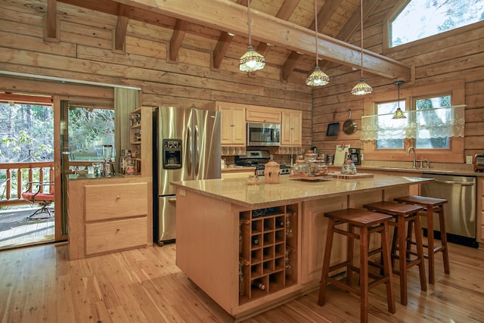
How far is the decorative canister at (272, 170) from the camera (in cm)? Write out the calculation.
Opposite edges: (271, 159), (271, 183)
Real size ≈ 21.9 cm
Apparent size = 183 - 159 = 24 px
Focal length ≈ 290 px
Depth = focal length × real size / apparent size = 290 × 21.9 / 24 = 264.6 cm
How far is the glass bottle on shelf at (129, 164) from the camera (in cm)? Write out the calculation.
Opposite edges: (128, 150), (129, 174)
Real size ≈ 31.3 cm
Apparent size = √((129 - 128)² + (174 - 150)²) = 24 px
Depth = focal length × real size / apparent size = 290 × 31.3 / 24 = 378.2 cm
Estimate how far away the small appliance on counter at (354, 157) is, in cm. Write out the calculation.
Opposite edges: (356, 148), (356, 165)
Real size ≈ 32.2 cm
Apparent size = 165 - 148 = 17 px
Depth = focal length × real size / apparent size = 290 × 32.2 / 17 = 549.3 cm
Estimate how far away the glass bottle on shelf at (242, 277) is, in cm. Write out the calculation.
Opposite edges: (241, 259), (242, 295)
Real size ≈ 25.5 cm
Apparent size = √((242 - 241)² + (295 - 259)²) = 36 px
Depth = focal length × real size / apparent size = 290 × 25.5 / 36 = 205.4 cm
